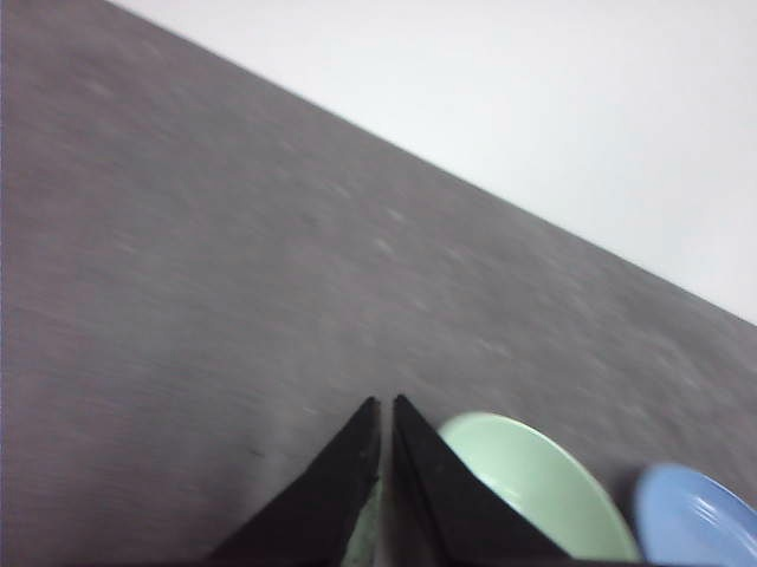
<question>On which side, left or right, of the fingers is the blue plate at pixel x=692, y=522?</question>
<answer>right</answer>
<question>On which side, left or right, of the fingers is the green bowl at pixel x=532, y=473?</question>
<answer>right</answer>
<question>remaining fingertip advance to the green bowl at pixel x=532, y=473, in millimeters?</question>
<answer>about 164 millimeters</answer>
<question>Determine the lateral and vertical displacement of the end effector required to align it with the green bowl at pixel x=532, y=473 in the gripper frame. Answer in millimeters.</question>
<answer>right by 88 millimeters / down by 154 millimeters</answer>
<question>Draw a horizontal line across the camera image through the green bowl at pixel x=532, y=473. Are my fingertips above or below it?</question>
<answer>above</answer>
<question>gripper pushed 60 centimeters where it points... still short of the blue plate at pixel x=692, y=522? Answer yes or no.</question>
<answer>no</answer>
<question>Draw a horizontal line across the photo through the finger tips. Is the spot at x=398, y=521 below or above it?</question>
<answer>below</answer>
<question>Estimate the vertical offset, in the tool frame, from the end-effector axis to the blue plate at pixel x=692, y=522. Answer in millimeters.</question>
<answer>down by 263 millimeters</answer>
